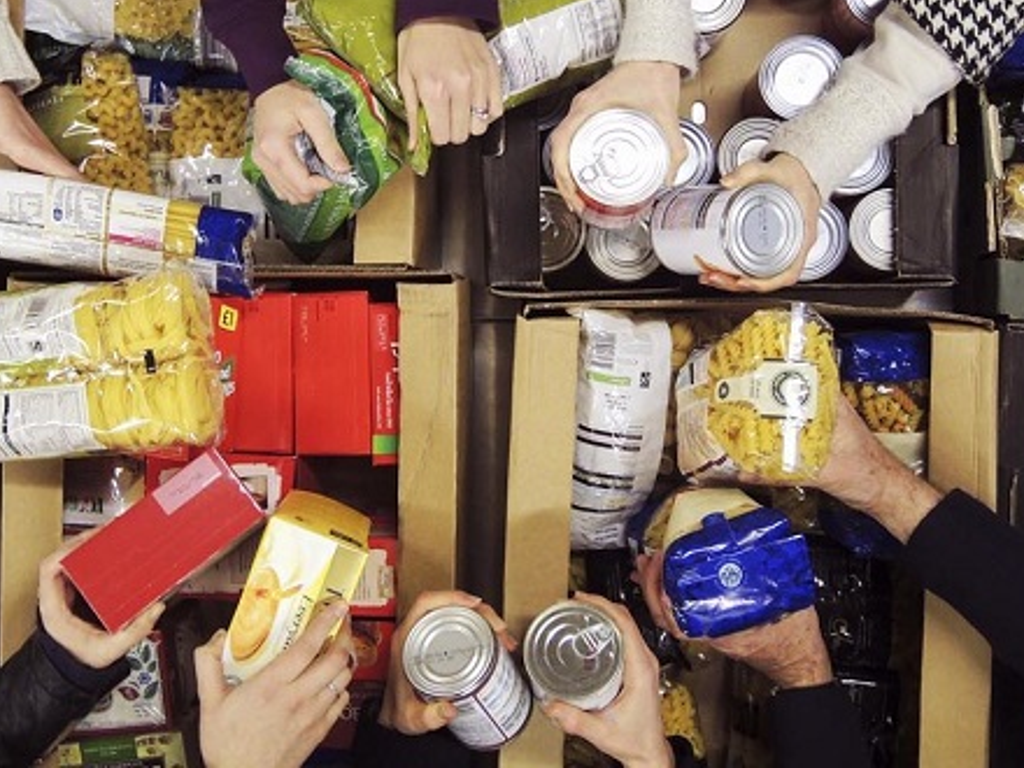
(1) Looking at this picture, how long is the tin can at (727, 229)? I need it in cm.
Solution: Best guess, 11.3 centimetres.
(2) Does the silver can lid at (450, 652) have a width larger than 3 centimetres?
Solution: Yes.
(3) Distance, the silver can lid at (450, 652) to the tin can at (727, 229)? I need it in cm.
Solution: Approximately 37.8 centimetres.
